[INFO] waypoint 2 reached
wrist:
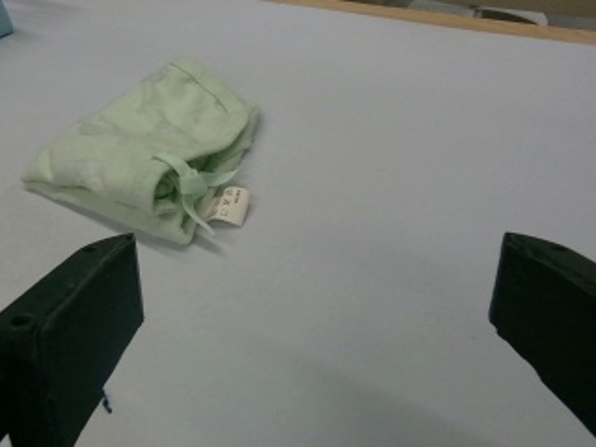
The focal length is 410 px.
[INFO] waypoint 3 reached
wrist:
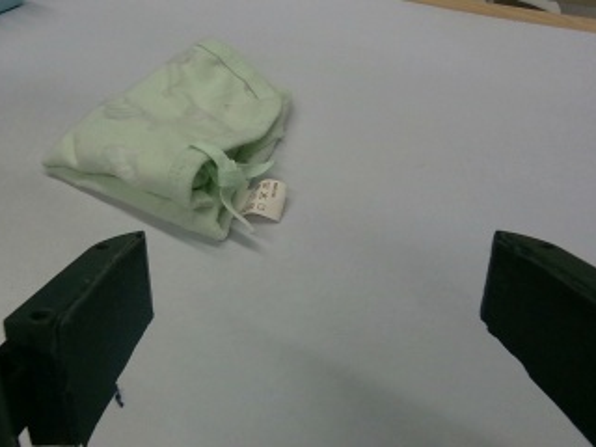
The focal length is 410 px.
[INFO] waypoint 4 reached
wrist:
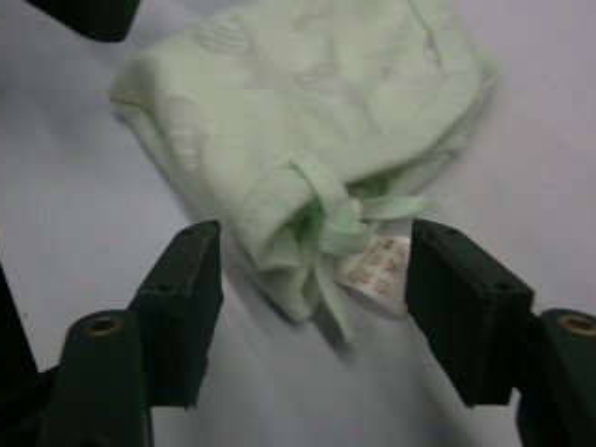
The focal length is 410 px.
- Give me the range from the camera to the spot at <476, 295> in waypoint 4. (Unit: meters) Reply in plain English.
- Depth: 0.066 meters.
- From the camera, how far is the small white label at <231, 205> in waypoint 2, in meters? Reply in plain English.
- 0.199 meters or so.
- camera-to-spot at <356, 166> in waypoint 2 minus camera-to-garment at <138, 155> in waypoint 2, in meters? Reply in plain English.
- 0.038 meters farther.
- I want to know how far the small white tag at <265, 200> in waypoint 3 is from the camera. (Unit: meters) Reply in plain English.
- 0.190 meters, roughly.
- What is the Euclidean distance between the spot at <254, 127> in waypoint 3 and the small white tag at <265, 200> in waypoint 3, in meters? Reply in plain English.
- They're about 0.047 meters apart.
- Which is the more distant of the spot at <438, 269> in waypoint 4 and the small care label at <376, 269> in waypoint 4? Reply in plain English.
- I'd go with the small care label at <376, 269> in waypoint 4.
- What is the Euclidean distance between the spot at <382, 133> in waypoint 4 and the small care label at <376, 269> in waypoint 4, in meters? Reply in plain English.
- Close to 0.044 meters.
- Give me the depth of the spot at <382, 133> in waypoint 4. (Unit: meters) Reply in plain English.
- It's roughly 0.131 meters from the lens.
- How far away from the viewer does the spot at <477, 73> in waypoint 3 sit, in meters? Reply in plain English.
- Roughly 0.281 meters from the viewpoint.
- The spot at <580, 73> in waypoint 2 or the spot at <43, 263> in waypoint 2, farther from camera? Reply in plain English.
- It would be the spot at <580, 73> in waypoint 2.
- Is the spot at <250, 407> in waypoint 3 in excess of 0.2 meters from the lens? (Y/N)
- N
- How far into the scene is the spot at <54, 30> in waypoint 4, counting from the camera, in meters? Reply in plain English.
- Roughly 0.185 meters from the viewpoint.
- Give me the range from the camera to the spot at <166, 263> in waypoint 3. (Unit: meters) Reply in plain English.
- The spot at <166, 263> in waypoint 3 sits about 0.170 meters away.
